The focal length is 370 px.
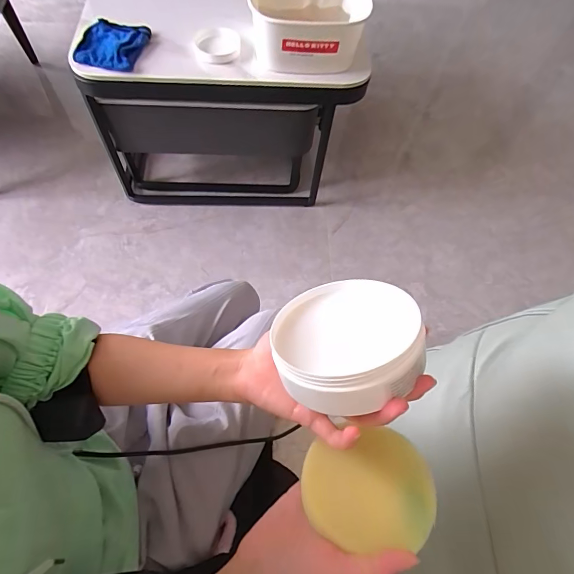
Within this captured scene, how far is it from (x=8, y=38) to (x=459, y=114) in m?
1.792

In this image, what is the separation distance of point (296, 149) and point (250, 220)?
25.4cm

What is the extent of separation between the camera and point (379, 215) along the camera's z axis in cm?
125.5

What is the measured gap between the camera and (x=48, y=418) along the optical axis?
11.28 inches

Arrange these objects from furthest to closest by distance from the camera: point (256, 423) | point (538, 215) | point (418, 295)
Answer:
point (538, 215) → point (418, 295) → point (256, 423)

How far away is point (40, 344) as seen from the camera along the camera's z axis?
300 mm

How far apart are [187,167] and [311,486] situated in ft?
3.890

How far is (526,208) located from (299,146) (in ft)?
2.624

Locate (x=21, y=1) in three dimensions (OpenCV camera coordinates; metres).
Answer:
(-1.143, -1.226, 1.623)

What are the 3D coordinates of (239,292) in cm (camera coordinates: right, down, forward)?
(-8.7, 1.1, 67.4)

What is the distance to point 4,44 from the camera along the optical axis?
140.3 cm

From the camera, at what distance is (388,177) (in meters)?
1.304

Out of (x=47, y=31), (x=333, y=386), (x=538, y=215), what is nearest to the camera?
(x=333, y=386)

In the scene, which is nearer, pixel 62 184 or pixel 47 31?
pixel 62 184

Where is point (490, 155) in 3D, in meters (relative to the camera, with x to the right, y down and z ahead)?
(0.842, -0.544, 1.618)

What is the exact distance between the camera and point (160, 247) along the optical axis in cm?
112.9

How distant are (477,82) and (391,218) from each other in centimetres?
91.2

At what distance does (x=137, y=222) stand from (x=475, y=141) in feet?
4.593

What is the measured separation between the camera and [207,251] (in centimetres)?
115.3

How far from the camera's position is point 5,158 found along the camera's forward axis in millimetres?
1235

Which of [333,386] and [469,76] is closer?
[333,386]

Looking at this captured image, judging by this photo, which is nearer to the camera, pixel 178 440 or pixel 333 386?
pixel 333 386

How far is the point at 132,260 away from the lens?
1.109m
